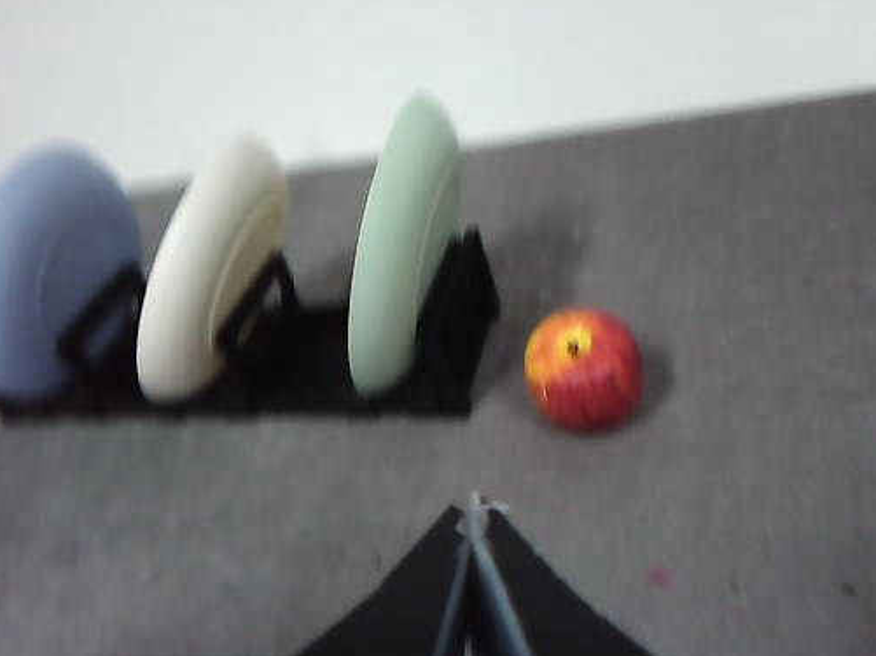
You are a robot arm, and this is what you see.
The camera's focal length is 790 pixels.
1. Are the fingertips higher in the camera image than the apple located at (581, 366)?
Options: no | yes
no
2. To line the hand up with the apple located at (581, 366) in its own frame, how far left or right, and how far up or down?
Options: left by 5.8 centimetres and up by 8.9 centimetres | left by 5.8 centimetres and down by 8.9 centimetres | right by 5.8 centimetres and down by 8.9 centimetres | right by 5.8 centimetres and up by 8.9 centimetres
right by 5.8 centimetres and down by 8.9 centimetres
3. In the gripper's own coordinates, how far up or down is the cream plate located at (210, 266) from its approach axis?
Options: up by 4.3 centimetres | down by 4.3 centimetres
down by 4.3 centimetres
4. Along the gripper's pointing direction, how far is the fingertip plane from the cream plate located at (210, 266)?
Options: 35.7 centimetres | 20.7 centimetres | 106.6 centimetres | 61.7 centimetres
35.7 centimetres
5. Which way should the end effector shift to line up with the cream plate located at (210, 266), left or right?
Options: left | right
left
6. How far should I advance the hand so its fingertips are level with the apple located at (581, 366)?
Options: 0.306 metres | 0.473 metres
0.306 metres
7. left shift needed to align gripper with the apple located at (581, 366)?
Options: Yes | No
No
